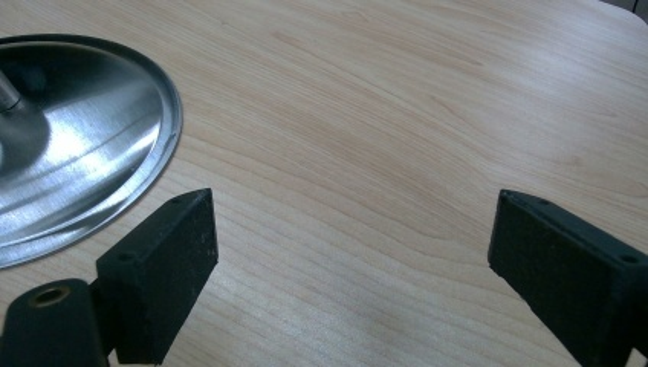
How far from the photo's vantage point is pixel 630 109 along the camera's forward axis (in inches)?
9.30

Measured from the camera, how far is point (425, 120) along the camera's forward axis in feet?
0.663

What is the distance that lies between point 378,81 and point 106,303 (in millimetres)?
194

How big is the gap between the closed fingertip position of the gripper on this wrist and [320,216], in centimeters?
4.6

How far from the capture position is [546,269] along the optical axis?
7.7 cm

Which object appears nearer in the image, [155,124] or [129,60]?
[155,124]

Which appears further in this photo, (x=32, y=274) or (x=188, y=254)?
(x=32, y=274)

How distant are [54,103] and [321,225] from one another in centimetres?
14.7

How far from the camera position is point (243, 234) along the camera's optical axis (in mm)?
147

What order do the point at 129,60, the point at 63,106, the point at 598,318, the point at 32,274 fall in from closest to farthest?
the point at 598,318 → the point at 32,274 → the point at 63,106 → the point at 129,60

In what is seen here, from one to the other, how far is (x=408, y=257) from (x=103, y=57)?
0.199m

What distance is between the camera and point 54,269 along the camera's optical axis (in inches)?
5.03

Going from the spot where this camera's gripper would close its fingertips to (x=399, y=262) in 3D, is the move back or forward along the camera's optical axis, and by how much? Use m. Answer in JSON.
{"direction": "forward", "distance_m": 0.037}

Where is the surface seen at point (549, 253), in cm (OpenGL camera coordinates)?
(5.2, -1.6, -7.6)

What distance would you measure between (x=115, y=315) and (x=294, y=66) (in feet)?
0.600

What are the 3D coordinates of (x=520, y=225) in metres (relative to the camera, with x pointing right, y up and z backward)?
(0.050, -0.011, -0.084)

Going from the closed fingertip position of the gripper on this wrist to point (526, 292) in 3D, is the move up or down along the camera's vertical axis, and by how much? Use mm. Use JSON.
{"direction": "down", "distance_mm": 21}

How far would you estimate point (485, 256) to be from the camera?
15.6 cm

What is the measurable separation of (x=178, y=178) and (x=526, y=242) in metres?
0.143

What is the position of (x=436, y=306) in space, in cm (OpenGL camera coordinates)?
(4.8, -5.2, -14.0)

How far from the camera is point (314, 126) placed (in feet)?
0.614

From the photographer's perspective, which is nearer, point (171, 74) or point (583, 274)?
point (583, 274)

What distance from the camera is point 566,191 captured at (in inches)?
7.29

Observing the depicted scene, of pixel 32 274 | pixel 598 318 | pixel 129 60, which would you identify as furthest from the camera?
pixel 129 60

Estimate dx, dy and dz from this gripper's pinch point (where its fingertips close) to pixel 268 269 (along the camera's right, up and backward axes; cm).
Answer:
(-3.2, -3.0, -2.7)

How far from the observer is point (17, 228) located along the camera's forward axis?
0.435 feet
